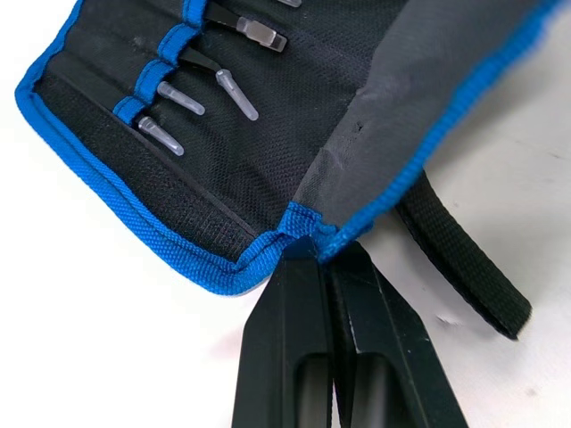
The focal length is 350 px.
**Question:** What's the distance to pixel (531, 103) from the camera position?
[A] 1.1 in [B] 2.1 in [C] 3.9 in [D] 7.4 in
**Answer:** C

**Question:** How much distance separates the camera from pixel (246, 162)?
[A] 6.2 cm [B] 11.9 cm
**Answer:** B

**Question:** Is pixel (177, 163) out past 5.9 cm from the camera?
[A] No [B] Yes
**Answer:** B

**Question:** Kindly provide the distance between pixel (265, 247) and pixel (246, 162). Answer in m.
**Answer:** 0.030 m.

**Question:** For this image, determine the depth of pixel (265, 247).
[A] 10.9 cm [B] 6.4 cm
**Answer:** A

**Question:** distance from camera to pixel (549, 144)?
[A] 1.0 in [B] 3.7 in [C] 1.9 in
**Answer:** B

